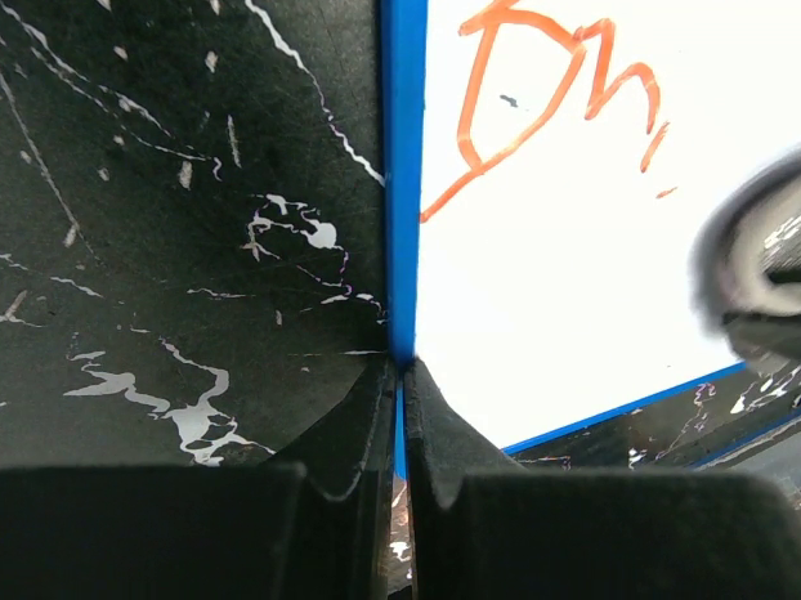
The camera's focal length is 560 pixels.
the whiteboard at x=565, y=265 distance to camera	14.1 cm.
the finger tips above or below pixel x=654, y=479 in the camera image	Above.
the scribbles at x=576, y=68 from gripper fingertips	8.4 cm.
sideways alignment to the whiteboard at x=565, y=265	4.3 cm right.
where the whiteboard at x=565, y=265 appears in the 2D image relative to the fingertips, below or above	Above.
